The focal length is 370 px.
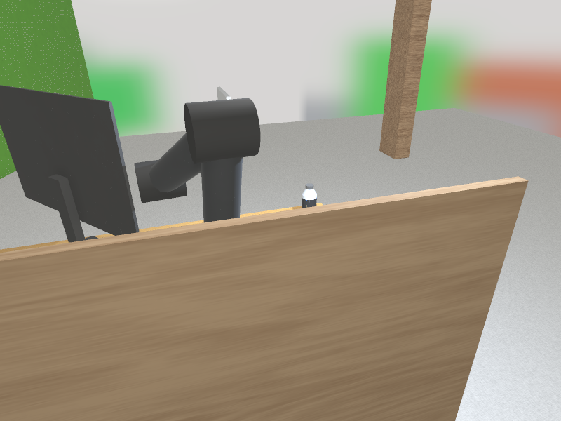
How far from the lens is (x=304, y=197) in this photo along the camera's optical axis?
54.13 inches

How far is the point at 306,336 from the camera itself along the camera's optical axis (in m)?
0.622

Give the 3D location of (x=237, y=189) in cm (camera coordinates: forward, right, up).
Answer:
(76.9, -8.9, 4.3)

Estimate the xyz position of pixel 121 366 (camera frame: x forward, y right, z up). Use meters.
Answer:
(0.539, -0.230, -0.226)

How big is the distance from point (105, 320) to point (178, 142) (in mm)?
404

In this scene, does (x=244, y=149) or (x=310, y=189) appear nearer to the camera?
(x=244, y=149)

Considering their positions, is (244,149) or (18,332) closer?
(18,332)

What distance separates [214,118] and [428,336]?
56.9 centimetres

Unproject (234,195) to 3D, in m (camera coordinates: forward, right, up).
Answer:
(0.773, -0.095, 0.031)

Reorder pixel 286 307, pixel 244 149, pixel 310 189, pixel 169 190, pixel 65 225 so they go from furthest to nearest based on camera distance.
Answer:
pixel 310 189 → pixel 65 225 → pixel 169 190 → pixel 244 149 → pixel 286 307

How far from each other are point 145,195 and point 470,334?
2.659 ft

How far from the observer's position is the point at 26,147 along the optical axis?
1106 millimetres

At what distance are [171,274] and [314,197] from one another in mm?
927

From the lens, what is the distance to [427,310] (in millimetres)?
684

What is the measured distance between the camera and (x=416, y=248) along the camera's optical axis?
60.7 cm

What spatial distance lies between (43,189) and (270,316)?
951mm

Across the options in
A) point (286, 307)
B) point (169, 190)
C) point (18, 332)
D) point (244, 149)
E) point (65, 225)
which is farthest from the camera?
point (65, 225)

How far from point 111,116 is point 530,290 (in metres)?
2.279

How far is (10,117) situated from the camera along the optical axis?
1090mm

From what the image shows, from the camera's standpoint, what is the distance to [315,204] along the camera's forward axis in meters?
1.390

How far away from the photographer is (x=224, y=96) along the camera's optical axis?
8.579 feet

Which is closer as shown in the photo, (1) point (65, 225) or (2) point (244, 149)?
(2) point (244, 149)

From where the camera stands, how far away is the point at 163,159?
0.849 meters
